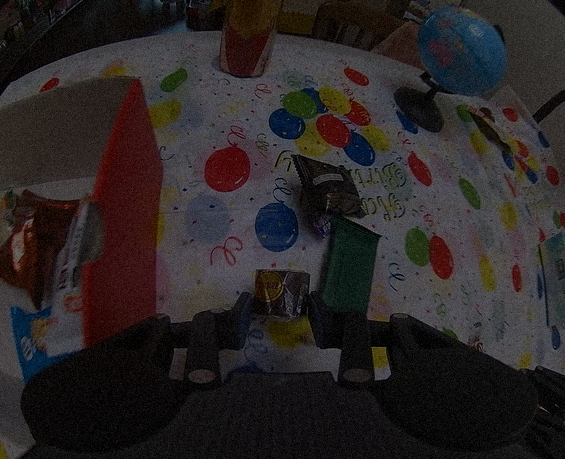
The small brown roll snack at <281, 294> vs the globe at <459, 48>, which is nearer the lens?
small brown roll snack

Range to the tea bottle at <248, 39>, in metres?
0.245

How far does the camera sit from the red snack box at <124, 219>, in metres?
0.130

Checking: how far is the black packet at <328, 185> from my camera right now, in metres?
0.207

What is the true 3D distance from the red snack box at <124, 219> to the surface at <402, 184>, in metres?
0.278

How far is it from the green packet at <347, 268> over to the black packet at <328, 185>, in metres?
0.070

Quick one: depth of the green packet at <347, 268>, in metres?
0.213

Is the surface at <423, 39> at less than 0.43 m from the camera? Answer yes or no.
yes

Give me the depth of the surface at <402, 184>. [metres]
0.280

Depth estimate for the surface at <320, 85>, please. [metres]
0.321

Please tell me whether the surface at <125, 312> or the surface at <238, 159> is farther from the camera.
surface at <238, 159>

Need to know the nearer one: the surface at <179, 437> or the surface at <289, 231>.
surface at <179, 437>

